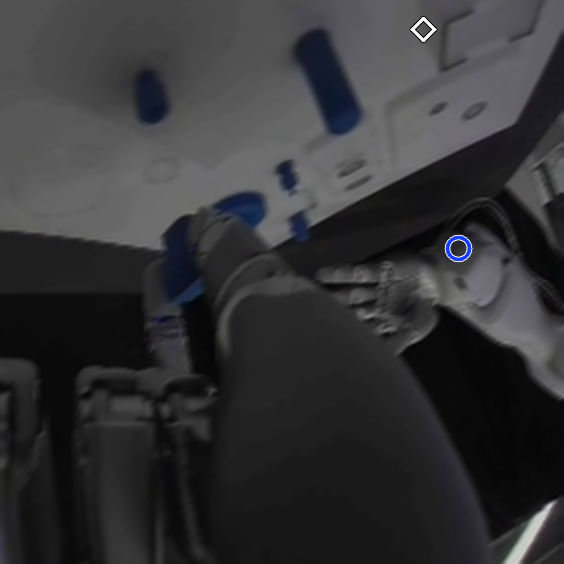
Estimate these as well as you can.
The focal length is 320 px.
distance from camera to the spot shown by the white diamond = 156 millimetres.
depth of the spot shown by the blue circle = 413 millimetres.
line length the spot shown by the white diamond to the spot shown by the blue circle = 314 millimetres.
